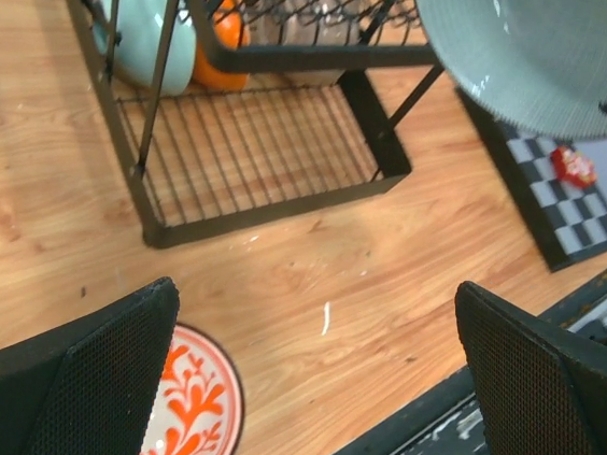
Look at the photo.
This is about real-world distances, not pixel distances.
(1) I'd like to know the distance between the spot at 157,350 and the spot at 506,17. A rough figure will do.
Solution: ~8 in.
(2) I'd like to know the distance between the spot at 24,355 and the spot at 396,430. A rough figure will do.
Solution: ~17 in.
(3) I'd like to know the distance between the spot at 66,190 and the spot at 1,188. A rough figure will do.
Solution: ~2 in.
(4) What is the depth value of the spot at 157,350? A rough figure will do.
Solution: ~5 in.
